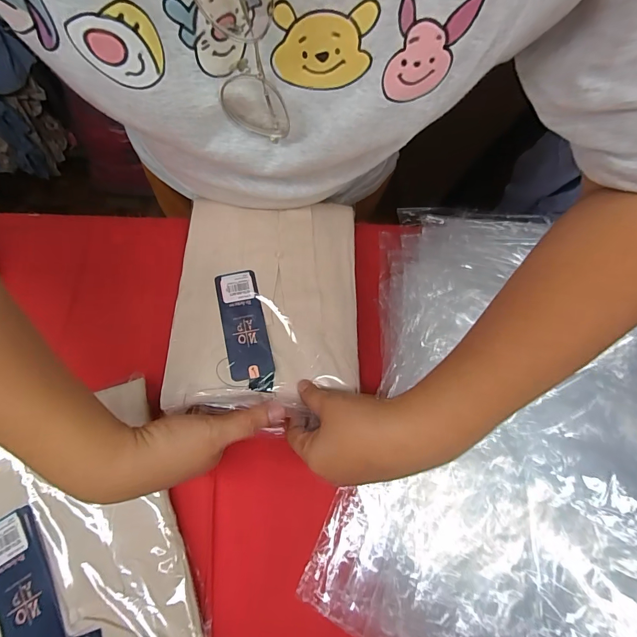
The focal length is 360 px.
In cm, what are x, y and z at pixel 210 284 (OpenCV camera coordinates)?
(-12.7, -4.2, 40.0)

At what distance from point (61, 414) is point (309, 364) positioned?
23.0cm

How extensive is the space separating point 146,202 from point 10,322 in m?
1.32

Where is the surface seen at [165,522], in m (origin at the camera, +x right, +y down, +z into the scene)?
(-0.144, 0.185, 0.333)

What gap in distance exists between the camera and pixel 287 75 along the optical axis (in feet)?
0.70

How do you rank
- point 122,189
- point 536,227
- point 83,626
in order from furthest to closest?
point 122,189 > point 536,227 > point 83,626

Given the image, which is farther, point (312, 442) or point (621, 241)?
point (312, 442)

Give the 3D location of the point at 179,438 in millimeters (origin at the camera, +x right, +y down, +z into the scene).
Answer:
(-106, 87, 267)

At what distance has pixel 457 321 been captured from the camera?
42.3cm

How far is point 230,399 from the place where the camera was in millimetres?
359

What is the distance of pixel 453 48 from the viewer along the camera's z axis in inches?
7.33

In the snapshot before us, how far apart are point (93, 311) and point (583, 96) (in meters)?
0.48

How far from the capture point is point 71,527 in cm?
31.7

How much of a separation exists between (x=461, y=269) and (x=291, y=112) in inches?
11.14

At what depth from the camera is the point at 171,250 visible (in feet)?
1.49

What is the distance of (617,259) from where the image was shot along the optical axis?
227 millimetres

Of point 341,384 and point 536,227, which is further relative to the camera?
point 536,227

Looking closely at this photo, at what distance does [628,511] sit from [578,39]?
1.173ft

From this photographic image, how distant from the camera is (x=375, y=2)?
174 millimetres

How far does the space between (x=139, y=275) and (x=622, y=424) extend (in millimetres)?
560

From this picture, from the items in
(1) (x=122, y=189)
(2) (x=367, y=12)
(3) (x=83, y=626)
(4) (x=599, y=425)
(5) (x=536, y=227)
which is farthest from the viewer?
(1) (x=122, y=189)

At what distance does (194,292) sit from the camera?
40.1cm

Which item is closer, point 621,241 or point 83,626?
point 621,241
